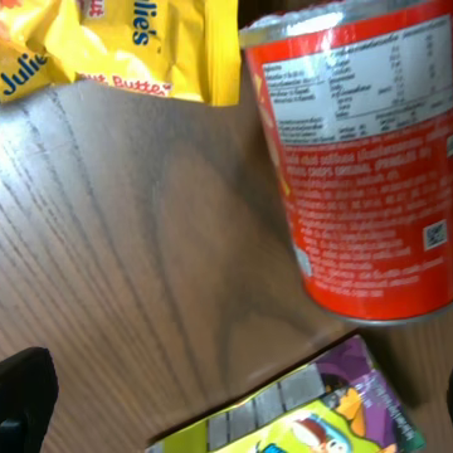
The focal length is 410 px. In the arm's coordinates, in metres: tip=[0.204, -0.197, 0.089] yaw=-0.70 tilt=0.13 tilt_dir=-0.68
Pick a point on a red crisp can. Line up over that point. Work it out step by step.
Red crisp can: at (359, 62)
Going straight down, the gripper lands at: (219, 204)
Gap right in the image ≈ 0.034 m
Gap up in the image ≈ 0.065 m
Image right, in the arm's axes = (cos(yaw), sin(yaw)) = (cos(-0.70), sin(-0.70)) = (0.765, -0.644)
Image up, in the arm's axes = (-sin(yaw), cos(yaw)) = (0.644, 0.765)
Move = gap right × image right + gap up × image up = 0.034 × (0.765, -0.644) + 0.065 × (0.644, 0.765) = (0.068, 0.028) m
New position = tip + move = (0.204, -0.197) + (0.068, 0.028) = (0.272, -0.169) m
Distance to move = √(0.068² + 0.028²) = 0.074 m
Lined up before moving (within 0.02 m)? 0.074 ≥ 0.02, so no
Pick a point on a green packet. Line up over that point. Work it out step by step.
Green packet: at (325, 410)
Going straight down, the gripper lands at: (219, 204)
Gap right in the image ≈ 0.049 m
Gap up in the image ≈ -0.100 m
Image right, in the arm's axes = (cos(yaw), sin(yaw)) = (cos(-0.70), sin(-0.70)) = (0.765, -0.644)
Image up, in the arm's axes = (-sin(yaw), cos(yaw)) = (0.644, 0.765)
Move = gap right × image right + gap up × image up = 0.049 × (0.765, -0.644) + (-0.100) × (0.644, 0.765) = (-0.027, -0.108) m
New position = tip + move = (0.204, -0.197) + (-0.027, -0.108) = (0.177, -0.305) m
Distance to move = √((-0.027)² + (-0.108)²) = 0.111 m
Lined up before moving (within 0.02 m)? 0.111 ≥ 0.02, so no
